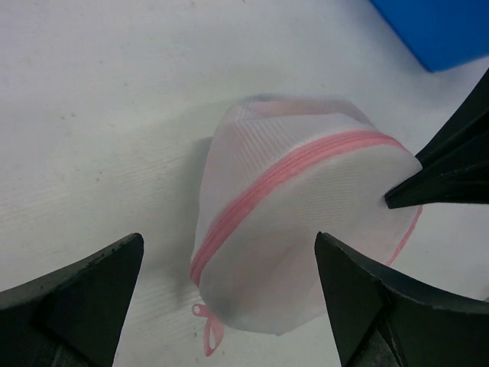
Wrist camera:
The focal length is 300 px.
The separation between the fingertips and the laundry bag at (306, 207) measures 4.1 cm.
